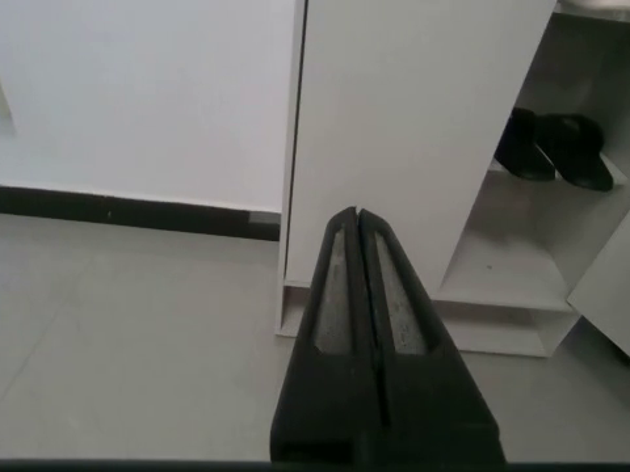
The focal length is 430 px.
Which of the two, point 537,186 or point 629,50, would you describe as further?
point 537,186

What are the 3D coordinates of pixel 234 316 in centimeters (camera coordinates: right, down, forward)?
(-13.5, 13.5, 71.9)

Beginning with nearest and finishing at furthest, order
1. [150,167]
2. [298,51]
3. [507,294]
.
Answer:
[298,51] → [507,294] → [150,167]

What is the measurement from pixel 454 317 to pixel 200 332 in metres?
0.430

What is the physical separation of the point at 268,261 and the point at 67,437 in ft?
1.354

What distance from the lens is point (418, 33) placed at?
1.286ft

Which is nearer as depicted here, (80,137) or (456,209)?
(456,209)

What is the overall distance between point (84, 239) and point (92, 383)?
319mm

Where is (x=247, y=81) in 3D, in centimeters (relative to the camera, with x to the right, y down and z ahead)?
(-10.7, -24.3, 68.3)

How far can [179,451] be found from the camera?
0.544m

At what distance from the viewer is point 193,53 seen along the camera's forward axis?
0.657 metres

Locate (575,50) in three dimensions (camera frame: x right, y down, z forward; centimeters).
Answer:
(39.0, -27.8, 63.6)

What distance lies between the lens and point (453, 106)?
438 millimetres

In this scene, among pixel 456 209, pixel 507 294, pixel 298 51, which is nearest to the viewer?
pixel 298 51

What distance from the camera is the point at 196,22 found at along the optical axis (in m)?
0.631

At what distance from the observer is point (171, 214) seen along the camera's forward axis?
83.4 centimetres

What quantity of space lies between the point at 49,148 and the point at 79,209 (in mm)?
123

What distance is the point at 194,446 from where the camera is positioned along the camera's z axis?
55.4 centimetres

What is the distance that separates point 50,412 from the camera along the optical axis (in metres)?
0.568

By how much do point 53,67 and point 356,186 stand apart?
53.1 cm

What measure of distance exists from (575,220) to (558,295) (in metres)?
0.121

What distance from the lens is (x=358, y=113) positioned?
0.438 metres

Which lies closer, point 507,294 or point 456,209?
point 456,209
